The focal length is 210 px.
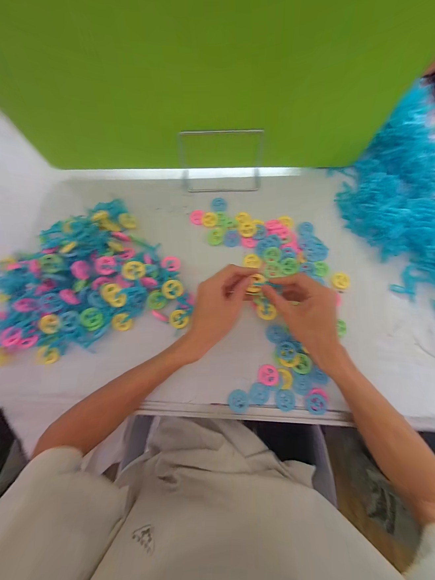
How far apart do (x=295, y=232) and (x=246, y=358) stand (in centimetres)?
24.9

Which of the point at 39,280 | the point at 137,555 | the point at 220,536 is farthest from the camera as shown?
the point at 39,280

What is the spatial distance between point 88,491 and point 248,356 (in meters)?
0.267

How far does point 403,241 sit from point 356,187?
0.131 m

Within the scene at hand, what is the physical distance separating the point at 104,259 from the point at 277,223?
0.304 metres

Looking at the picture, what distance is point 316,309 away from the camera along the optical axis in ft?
0.886

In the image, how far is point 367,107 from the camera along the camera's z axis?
0.354 meters

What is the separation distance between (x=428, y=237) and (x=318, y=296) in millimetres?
252

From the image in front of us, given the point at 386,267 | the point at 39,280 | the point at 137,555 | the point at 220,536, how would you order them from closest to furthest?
the point at 137,555
the point at 220,536
the point at 39,280
the point at 386,267

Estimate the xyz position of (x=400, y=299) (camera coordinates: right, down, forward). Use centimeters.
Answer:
(31.4, 1.7, 36.0)

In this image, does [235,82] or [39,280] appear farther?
[235,82]

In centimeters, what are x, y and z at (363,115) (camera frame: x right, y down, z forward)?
(25.2, -30.0, 36.1)

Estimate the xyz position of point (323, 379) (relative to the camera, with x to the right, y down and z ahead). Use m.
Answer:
(0.161, 0.137, 0.319)

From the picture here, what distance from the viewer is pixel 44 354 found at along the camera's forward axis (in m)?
0.335

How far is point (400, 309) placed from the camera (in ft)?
1.175

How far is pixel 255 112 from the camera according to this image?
0.428 m

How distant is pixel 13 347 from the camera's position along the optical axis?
324 mm

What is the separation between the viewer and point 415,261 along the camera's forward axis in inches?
14.38

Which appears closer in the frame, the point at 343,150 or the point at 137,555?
the point at 137,555

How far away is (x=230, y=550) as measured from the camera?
0.244 m

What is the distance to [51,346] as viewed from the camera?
0.334 meters

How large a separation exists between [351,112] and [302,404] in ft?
1.648
